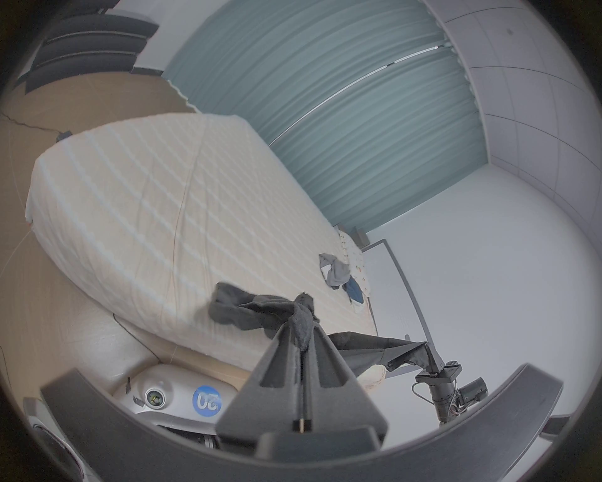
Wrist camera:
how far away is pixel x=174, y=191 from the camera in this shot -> Depth: 0.38 m.
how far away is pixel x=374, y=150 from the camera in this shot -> Depth: 1.54 m.
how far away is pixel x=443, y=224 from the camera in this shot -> Depth: 1.47 m.
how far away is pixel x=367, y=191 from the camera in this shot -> Depth: 1.84 m.
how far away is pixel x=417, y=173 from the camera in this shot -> Depth: 1.63 m.
